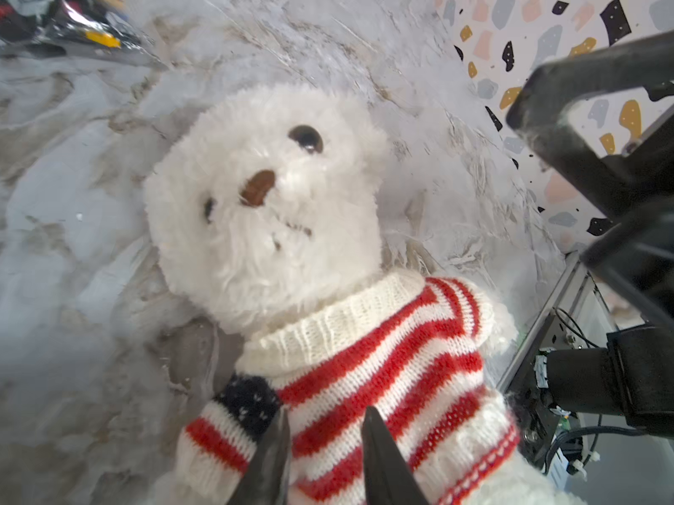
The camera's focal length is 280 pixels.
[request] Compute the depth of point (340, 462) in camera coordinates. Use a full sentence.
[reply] The range from the camera to point (340, 462) is 3.9 in.
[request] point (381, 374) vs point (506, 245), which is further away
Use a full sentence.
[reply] Depth comparison of point (381, 374) and point (506, 245): the farther is point (506, 245).
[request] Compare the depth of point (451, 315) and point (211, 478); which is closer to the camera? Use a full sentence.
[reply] The nearer to the camera, of point (451, 315) and point (211, 478), is point (211, 478).
